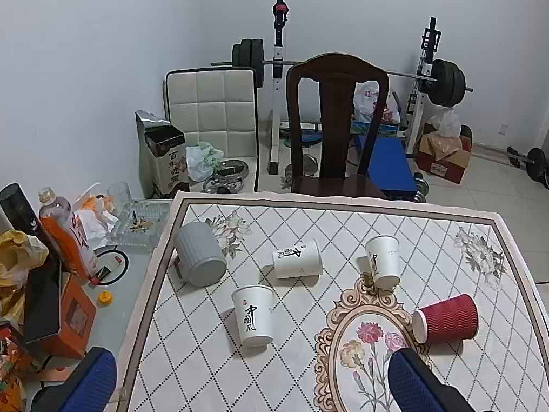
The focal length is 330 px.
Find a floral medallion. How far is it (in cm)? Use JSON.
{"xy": [369, 326], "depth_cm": 57.1}
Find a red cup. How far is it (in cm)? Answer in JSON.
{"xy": [453, 319], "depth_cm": 48.9}
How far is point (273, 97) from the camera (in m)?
2.134
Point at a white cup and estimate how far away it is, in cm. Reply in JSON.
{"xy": [252, 301], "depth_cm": 54.4}
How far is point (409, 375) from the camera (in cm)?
9.9
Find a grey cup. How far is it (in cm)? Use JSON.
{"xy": [200, 265], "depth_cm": 60.7}
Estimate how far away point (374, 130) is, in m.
1.279
